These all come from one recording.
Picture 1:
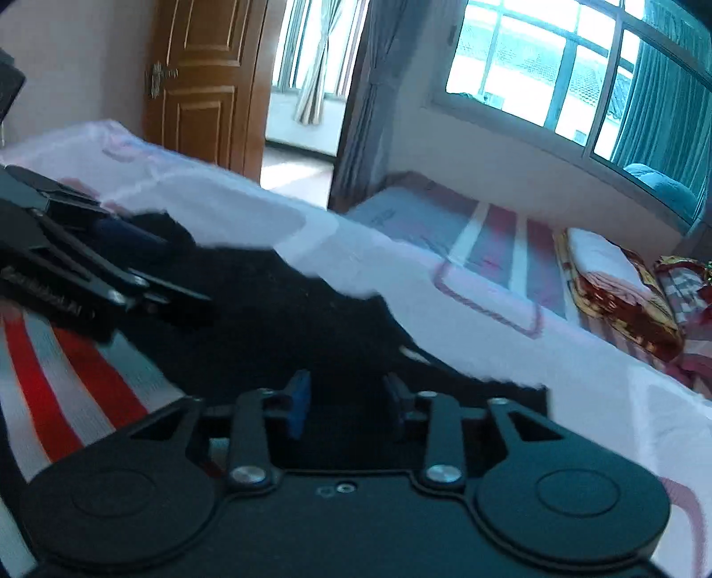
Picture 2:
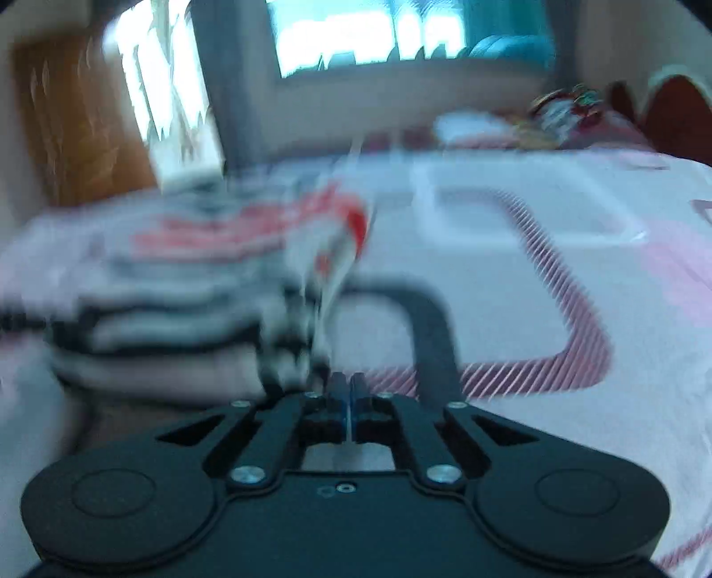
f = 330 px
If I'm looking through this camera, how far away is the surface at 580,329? About 172mm
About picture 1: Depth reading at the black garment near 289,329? About 184mm
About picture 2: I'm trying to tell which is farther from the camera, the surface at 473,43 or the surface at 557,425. The surface at 473,43
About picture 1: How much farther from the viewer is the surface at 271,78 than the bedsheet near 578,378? About 1668mm
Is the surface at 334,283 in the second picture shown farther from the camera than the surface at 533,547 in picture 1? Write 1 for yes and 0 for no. 1
